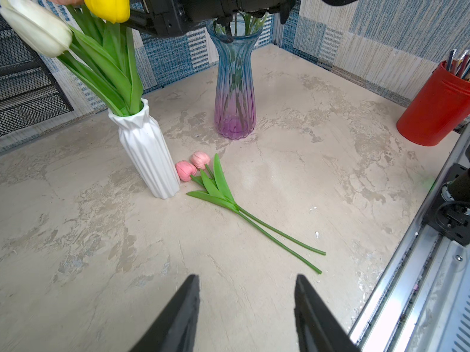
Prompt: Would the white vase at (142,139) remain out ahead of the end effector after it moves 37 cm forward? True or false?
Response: false

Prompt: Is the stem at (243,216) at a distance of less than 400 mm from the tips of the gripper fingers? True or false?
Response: true

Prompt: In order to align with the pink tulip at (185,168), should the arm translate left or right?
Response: left

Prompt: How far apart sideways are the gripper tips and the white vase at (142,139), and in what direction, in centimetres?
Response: left by 15.2

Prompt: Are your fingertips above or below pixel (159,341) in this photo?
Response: above

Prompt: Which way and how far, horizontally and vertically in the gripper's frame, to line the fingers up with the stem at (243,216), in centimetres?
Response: left by 1.0; down by 14.8

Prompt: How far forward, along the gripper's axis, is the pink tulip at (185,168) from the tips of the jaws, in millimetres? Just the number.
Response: 299

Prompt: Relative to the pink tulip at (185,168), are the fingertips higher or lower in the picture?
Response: lower

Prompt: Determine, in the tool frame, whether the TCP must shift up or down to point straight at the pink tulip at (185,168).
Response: down

